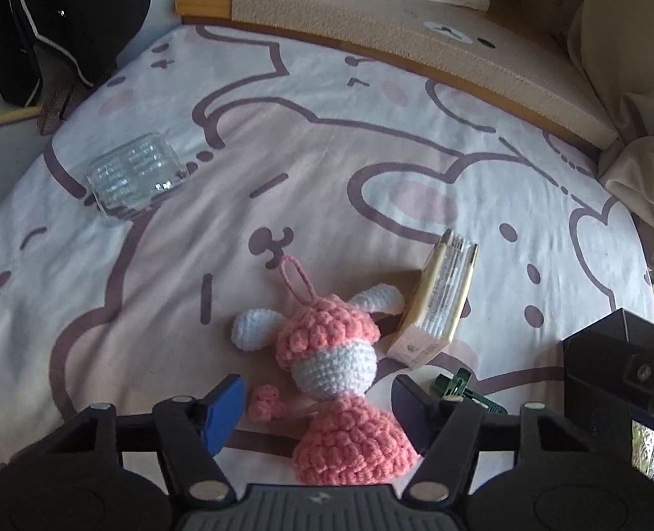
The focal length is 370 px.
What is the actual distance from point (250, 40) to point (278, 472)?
0.44m

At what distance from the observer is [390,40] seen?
0.41 metres

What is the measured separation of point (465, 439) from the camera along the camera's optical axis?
74 millimetres

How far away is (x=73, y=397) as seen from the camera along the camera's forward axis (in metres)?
0.17

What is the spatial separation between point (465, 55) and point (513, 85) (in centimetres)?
7.5

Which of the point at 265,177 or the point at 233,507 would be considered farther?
the point at 265,177

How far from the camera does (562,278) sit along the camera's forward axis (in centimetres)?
28.3

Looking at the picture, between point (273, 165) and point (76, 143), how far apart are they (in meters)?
0.19

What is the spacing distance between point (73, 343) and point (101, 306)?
1.18 inches

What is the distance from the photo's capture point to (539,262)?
0.936 ft

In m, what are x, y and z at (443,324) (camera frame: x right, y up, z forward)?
(0.065, -0.032, 0.200)

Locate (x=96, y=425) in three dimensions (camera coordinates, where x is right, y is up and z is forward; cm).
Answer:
(-5.9, -4.0, 7.6)

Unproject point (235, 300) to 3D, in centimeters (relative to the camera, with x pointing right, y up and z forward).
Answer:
(-5.6, -2.1, 22.3)

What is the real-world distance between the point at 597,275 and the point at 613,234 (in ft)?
0.31

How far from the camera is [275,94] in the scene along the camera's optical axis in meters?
0.34

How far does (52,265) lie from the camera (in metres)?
0.21

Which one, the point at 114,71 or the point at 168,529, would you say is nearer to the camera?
the point at 168,529

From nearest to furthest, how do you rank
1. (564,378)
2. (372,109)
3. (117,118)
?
(564,378)
(117,118)
(372,109)

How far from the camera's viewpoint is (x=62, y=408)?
6.61 inches

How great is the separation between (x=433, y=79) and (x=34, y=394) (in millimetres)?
501

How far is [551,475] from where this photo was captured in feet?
0.18

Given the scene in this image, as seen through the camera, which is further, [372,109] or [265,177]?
[372,109]

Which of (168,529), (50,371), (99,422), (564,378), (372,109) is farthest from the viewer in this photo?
(372,109)
